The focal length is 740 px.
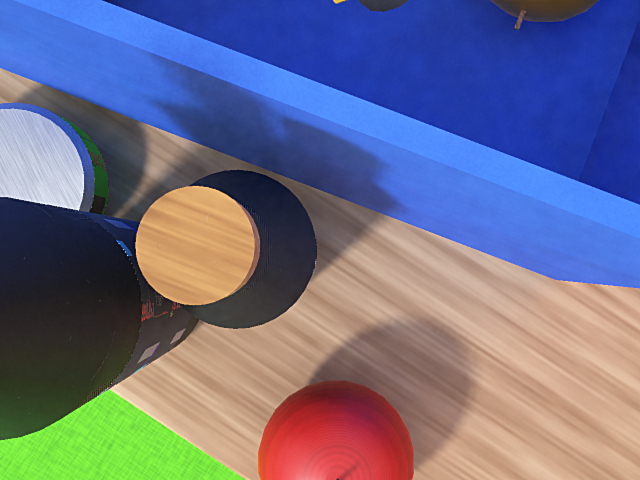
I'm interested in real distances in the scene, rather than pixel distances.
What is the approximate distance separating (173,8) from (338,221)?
0.152 metres

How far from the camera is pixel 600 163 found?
38.9cm

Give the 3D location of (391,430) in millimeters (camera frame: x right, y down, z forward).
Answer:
(34, 92, 357)

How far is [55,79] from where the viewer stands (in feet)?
1.200

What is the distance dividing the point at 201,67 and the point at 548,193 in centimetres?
9.9

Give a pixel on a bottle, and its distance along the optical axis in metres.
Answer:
(223,248), 0.187 metres

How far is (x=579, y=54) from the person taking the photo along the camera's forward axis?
41.7 cm

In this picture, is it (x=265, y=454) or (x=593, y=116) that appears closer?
(x=265, y=454)

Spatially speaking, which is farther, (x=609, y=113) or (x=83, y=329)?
(x=609, y=113)

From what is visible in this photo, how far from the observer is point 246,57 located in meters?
0.199

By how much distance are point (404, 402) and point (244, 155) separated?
163mm

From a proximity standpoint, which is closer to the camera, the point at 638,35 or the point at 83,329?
the point at 83,329

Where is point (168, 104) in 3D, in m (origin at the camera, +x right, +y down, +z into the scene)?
(-0.060, -0.054, 0.295)

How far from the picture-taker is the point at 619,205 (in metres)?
0.198

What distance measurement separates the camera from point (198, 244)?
0.187 meters

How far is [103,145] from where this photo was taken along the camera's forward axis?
41.9 centimetres

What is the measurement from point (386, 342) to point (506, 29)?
188 millimetres

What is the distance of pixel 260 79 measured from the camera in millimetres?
199
